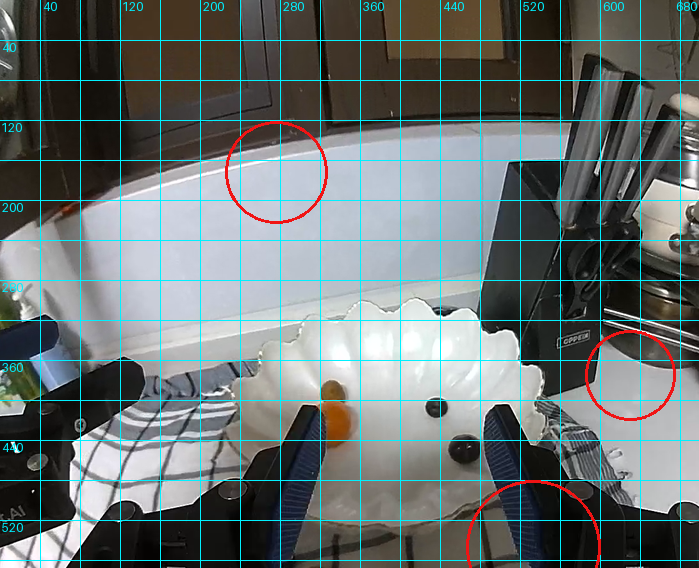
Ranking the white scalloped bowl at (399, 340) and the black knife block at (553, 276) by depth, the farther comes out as the white scalloped bowl.
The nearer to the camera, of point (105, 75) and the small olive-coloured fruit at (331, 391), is the small olive-coloured fruit at (331, 391).
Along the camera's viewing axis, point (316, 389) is 42.1 cm out.
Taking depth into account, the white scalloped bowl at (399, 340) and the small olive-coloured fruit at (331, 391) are 9.9 cm apart.
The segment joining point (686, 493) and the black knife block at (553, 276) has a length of 24.6 cm.
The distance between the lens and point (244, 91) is 51.1 cm.
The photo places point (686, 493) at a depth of 21.8 cm.
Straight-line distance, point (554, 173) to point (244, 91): 43.0 cm.
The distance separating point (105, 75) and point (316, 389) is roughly 55.7 cm.
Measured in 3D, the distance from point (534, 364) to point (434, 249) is 19.9 cm.
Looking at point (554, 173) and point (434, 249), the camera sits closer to point (554, 173).
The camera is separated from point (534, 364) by 35.6 cm.
